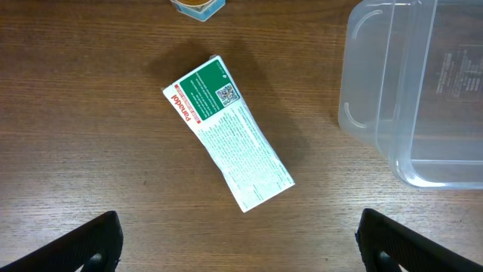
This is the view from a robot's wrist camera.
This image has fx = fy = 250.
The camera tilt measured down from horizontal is 77 degrees.
